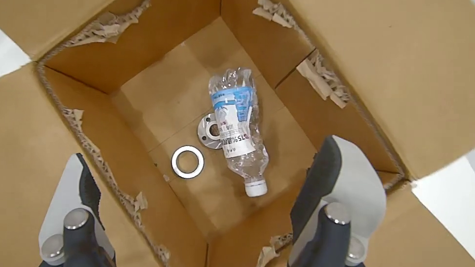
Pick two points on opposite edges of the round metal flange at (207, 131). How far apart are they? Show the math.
Real span ~ 5.3 cm
Opposite edges: (204, 116), (211, 149)
Apparent span = sqrt((211 - 204)**2 + (149 - 116)**2) = 34 px
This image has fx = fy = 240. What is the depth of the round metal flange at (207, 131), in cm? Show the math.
Depth = focal length * real span / apparent span = 240 * 5.3 / 34 = 37.4 cm
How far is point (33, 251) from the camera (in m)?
0.20
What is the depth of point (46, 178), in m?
0.21
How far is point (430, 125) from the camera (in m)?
0.20
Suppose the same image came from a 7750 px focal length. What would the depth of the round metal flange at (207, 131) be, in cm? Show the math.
Depth = focal length * real span / apparent span = 7750 * 5.3 / 34 = 1208.1 cm
